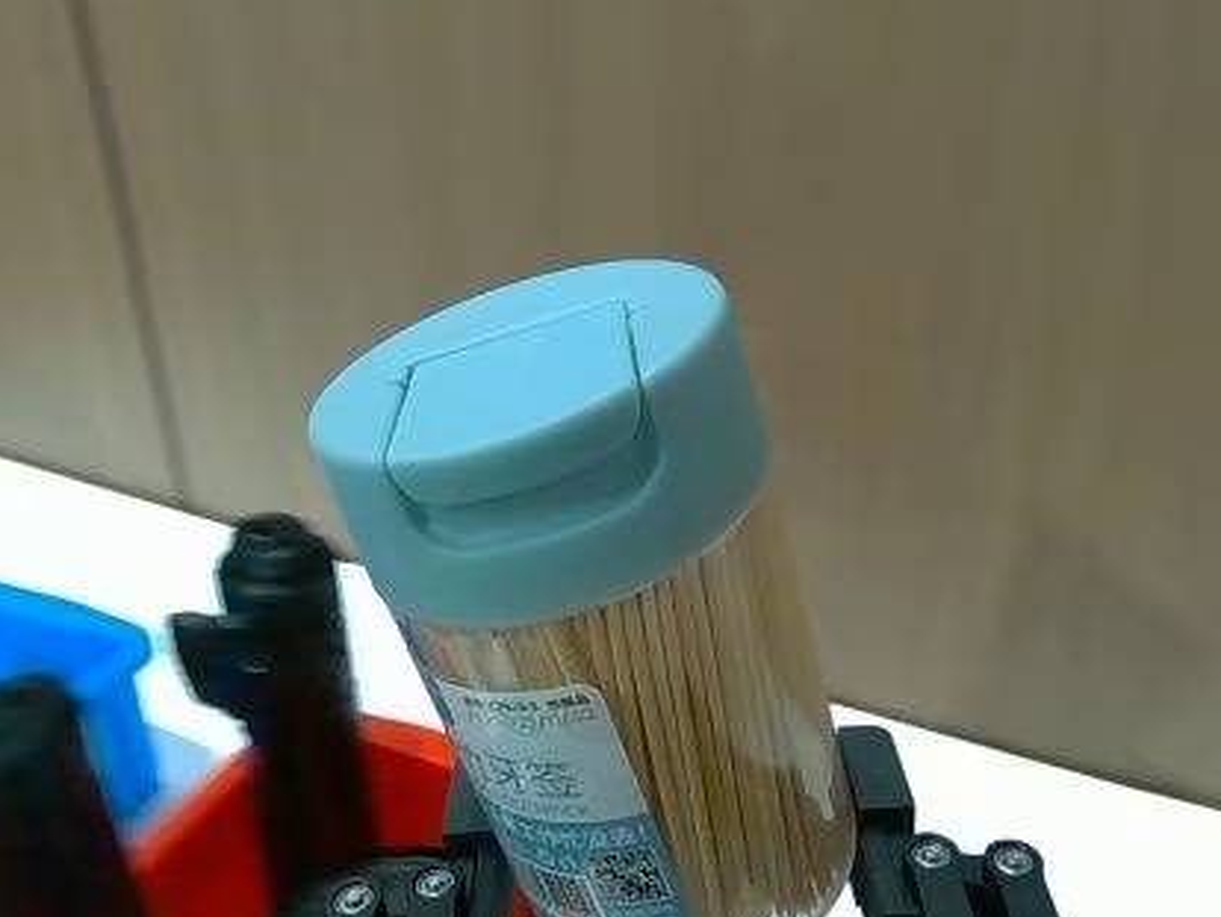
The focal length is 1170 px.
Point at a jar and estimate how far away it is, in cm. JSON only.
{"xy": [547, 458], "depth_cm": 10.3}
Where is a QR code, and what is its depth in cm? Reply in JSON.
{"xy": [626, 874], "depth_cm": 12.4}
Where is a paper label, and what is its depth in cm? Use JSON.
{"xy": [541, 753], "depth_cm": 11.7}
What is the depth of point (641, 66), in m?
0.448
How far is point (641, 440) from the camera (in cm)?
10.7
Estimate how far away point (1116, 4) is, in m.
0.369
